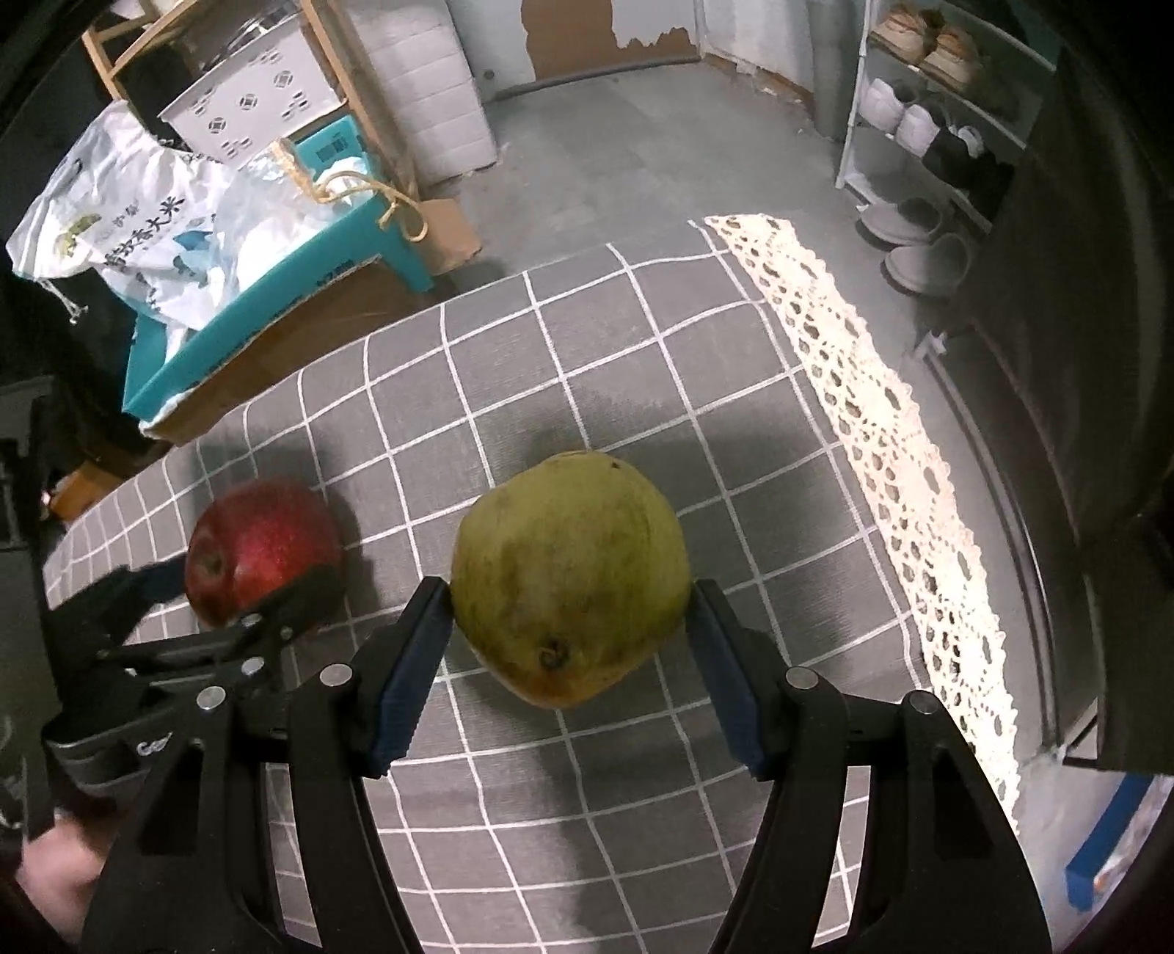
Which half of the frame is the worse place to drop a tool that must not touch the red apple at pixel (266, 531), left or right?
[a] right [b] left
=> [b]
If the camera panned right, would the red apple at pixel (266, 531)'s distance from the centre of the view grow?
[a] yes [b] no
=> [a]
